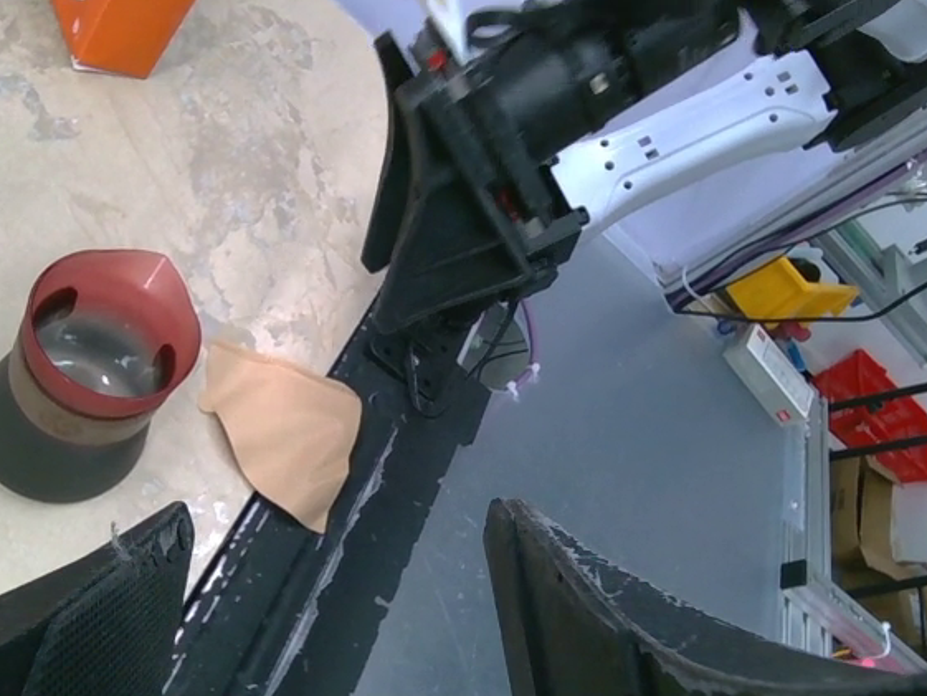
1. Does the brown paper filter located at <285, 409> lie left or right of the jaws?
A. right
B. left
B
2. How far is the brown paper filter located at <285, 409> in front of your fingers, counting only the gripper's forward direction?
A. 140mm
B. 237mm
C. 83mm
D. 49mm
B
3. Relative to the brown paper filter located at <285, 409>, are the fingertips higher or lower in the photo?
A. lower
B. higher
A
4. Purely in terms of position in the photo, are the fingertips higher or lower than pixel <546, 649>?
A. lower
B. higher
B
